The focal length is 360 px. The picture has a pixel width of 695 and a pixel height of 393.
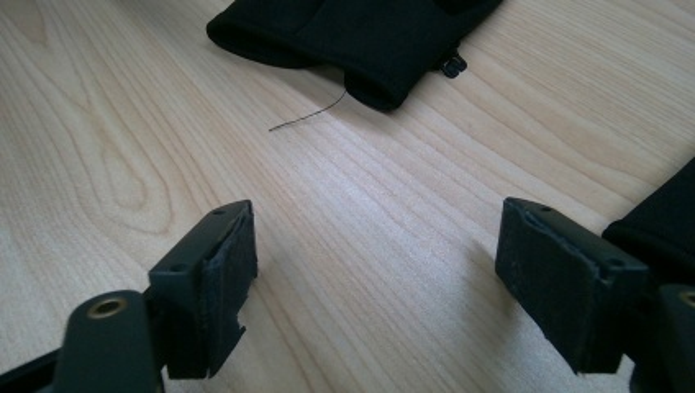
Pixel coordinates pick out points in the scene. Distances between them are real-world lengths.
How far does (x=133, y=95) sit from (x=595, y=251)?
157 mm

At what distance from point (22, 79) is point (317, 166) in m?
0.128

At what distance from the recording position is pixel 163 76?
0.474 ft

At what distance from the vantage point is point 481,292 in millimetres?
101

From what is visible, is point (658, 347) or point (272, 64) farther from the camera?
point (272, 64)

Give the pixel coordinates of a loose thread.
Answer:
(307, 115)

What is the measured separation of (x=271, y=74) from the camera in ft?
0.476

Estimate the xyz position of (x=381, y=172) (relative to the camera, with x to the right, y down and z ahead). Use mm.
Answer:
(12, -8, 121)

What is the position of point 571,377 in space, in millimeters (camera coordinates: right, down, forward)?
(57, 46, 90)

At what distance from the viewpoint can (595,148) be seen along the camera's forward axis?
0.127 metres

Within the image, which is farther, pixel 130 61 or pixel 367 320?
pixel 130 61

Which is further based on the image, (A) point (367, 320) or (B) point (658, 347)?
(A) point (367, 320)

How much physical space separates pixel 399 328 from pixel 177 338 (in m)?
0.057

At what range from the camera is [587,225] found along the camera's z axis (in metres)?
0.112

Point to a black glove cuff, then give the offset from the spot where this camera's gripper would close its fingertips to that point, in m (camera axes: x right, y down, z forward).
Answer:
[361, 41], offset (-0.003, -0.065, 0.021)

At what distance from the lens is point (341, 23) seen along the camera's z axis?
0.139 m

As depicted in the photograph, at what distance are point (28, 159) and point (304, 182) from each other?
9.7cm

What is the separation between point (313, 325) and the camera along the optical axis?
0.317ft

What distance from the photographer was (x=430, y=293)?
10.1cm
